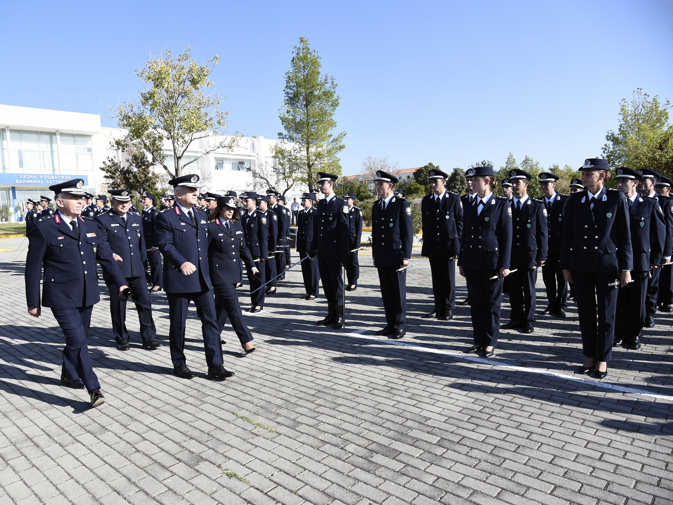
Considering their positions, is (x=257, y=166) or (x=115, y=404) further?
(x=257, y=166)

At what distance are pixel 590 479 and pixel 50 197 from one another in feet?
170

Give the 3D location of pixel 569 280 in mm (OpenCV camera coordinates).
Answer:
(2652, 323, 5230)

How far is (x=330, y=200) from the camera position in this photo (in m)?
7.48

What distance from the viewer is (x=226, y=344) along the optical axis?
6527 millimetres

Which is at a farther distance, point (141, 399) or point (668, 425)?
point (141, 399)

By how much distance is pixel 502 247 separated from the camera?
218 inches

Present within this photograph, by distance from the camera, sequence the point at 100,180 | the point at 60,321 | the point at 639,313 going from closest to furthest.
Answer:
the point at 60,321, the point at 639,313, the point at 100,180

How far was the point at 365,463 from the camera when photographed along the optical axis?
3326 millimetres

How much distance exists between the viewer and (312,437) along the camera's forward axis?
3717mm

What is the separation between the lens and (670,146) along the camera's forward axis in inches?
778

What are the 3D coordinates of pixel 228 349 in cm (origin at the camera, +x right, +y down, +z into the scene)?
(-147, 133, 627)

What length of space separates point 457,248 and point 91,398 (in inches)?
222

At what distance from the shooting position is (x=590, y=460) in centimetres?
329

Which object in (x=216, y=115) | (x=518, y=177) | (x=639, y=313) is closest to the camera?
(x=639, y=313)

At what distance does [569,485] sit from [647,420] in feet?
4.80

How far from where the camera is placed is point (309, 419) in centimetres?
407

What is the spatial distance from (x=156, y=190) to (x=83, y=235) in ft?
74.4

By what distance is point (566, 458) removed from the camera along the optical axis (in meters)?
3.32

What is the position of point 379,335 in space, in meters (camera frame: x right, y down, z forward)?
(0.63, 1.22, 6.79)

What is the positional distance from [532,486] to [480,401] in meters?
1.39

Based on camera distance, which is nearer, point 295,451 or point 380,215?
point 295,451

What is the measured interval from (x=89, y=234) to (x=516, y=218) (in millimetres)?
6014
